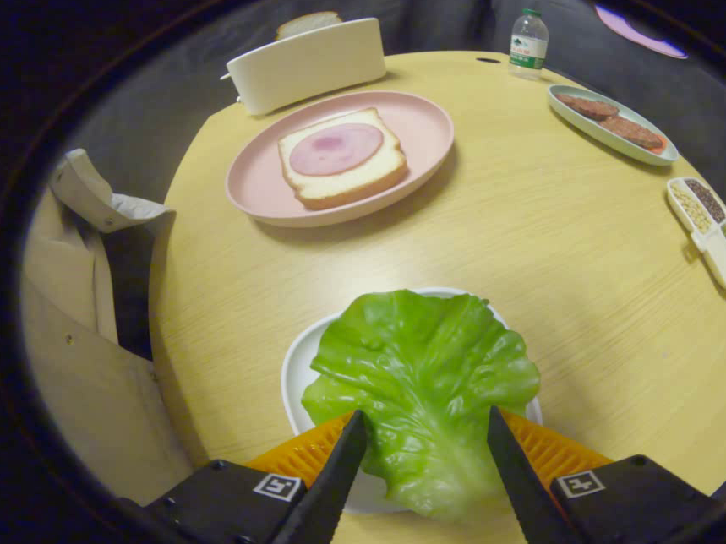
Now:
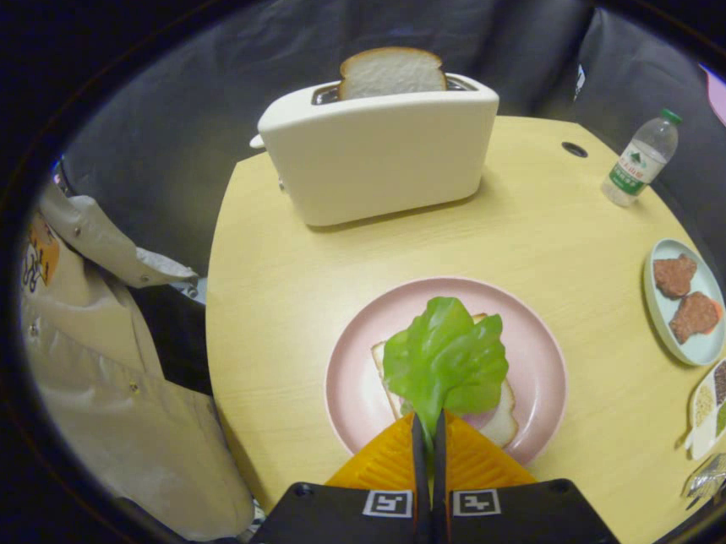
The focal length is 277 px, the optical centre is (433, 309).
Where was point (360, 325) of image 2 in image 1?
[275, 136]
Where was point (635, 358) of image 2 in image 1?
[559, 146]
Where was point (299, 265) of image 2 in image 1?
[247, 138]
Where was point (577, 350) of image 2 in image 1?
[480, 135]
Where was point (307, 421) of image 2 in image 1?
[220, 219]
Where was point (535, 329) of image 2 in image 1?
[417, 109]
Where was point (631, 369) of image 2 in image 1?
[557, 153]
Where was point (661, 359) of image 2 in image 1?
[597, 153]
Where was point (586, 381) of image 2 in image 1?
[496, 153]
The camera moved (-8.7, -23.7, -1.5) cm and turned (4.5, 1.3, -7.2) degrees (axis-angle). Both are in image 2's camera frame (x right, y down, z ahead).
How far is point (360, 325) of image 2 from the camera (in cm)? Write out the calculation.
Match in image 1: (275, 136)
Lens distortion: too large to triangulate
Depth ≈ 23.6 cm
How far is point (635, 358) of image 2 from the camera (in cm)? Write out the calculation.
Match in image 1: (559, 146)
Lens distortion: too large to triangulate
Depth ≈ 26.6 cm
